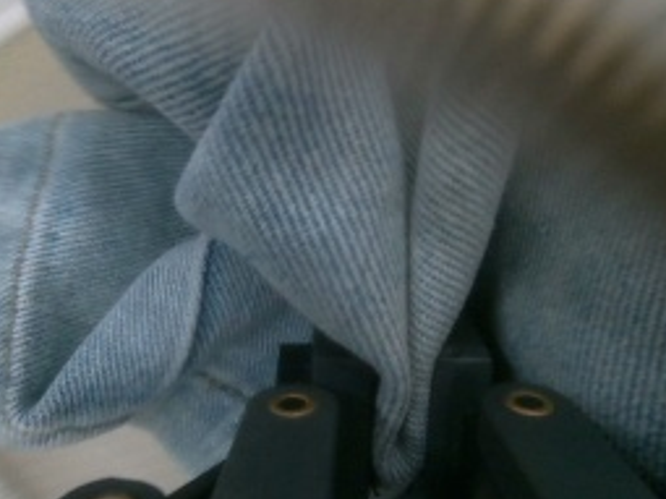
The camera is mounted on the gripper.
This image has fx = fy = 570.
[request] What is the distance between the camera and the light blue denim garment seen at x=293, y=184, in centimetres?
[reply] Somewhere near 7.4 cm.
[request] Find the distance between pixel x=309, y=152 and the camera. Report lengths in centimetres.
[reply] About 7.5 cm.
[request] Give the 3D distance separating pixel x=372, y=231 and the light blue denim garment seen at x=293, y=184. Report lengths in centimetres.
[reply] That's roughly 1.2 cm.
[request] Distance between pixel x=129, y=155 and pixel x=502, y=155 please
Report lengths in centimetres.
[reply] My estimate is 7.5 cm.
